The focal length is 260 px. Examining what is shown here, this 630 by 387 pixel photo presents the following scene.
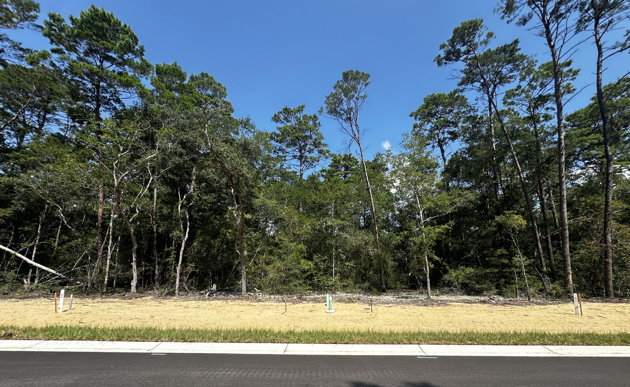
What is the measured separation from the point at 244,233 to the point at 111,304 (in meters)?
8.24

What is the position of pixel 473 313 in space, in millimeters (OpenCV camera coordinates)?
(6755, 5103, 10898)

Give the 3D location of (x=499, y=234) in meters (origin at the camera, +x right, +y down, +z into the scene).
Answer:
(14.82, 3.29, 20.52)

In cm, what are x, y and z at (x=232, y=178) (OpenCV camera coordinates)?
(-534, -96, 1664)

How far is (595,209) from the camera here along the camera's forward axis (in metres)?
17.4

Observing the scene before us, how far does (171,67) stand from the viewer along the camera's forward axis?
2314cm

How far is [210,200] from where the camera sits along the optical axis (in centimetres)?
2045

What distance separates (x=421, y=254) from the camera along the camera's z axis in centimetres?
1546

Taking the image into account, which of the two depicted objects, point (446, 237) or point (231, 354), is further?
point (446, 237)

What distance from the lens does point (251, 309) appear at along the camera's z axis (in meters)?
12.4

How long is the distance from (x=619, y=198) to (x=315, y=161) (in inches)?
1031

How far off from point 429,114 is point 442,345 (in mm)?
28344

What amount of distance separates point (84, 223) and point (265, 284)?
16045 millimetres

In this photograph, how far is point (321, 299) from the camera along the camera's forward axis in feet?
50.9

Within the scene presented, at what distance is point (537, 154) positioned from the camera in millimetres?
18750

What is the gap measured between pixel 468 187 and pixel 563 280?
30.7 feet

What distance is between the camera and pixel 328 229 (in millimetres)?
22031

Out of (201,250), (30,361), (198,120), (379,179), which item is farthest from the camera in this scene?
(379,179)

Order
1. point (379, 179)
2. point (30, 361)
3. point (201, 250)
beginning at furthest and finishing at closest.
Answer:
1. point (379, 179)
2. point (201, 250)
3. point (30, 361)

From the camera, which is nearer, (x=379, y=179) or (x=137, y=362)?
(x=137, y=362)

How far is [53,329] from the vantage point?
6.75 meters

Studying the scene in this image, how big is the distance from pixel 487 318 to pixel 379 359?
731 cm

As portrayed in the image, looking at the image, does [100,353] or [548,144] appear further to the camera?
[548,144]
